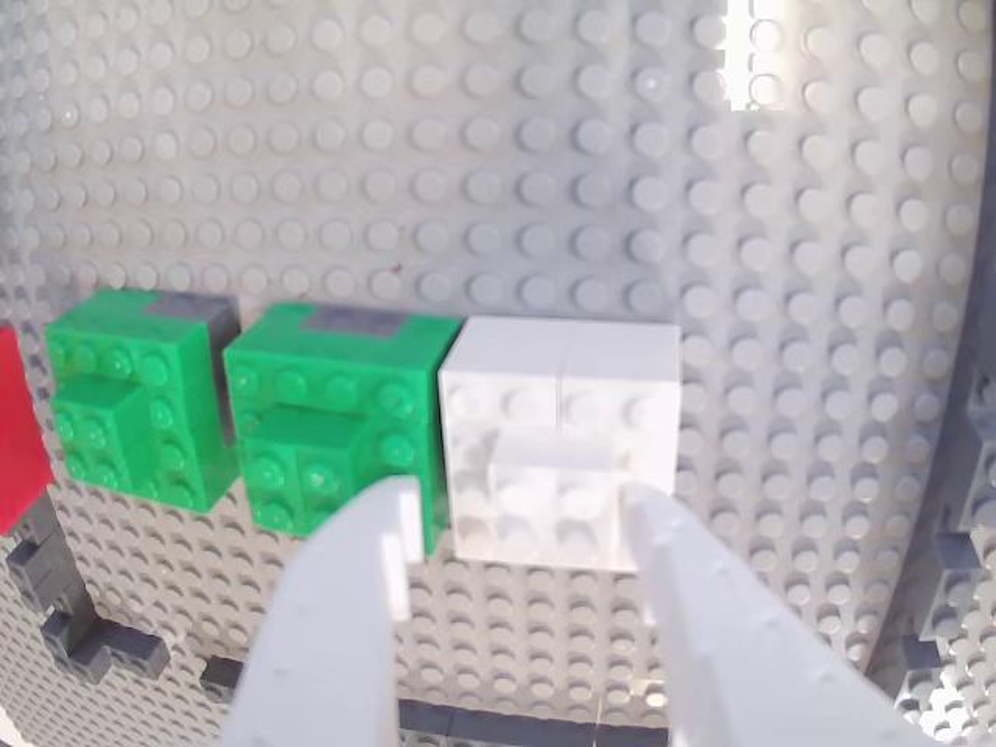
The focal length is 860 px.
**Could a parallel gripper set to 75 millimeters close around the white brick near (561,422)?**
yes

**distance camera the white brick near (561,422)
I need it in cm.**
The depth is 11.5 centimeters.

